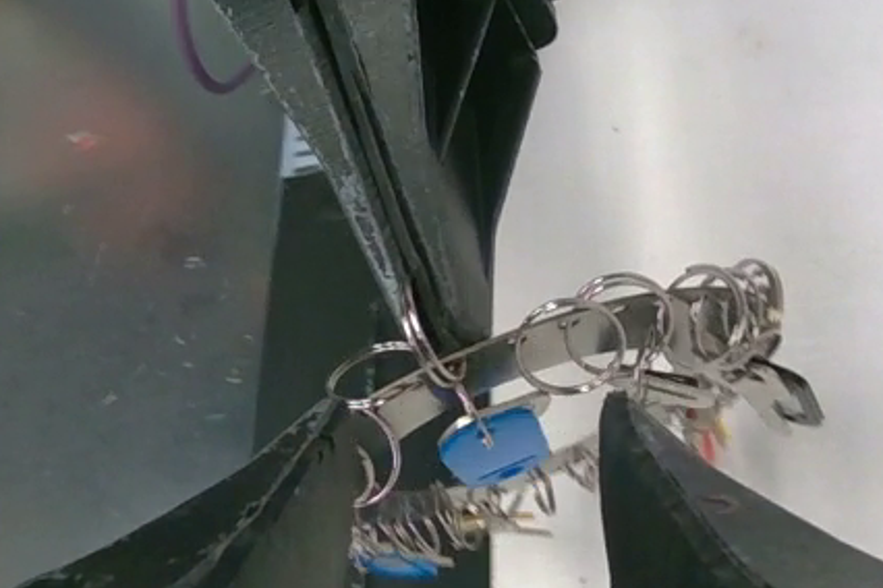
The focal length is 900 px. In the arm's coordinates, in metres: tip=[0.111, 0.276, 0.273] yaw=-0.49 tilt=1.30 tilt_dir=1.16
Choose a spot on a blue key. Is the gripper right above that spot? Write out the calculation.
Blue key: pixel (492, 462)
Going straight down, the gripper lands at: (522, 460)
Offset right in the image ≈ -0.006 m
Offset up in the image ≈ 0.000 m
Image right, in the arm's axes = (cos(yaw), sin(yaw)) = (cos(-0.49), sin(-0.49)) = (0.882, -0.471)
Image up, in the arm's axes = (-sin(yaw), cos(yaw)) = (0.471, 0.882)
Move = offset right × image right + offset up × image up = -0.006 × (0.882, -0.471) + 0.000 × (0.471, 0.882) = (-0.005, 0.003) m
New position = tip + move = (0.111, 0.276) + (-0.005, 0.003) = (0.106, 0.279) m
Distance to move = √((-0.005)² + 0.003²) = 0.006 m
Lined up (within 0.02 m)? 0.006 < 0.02, so yes
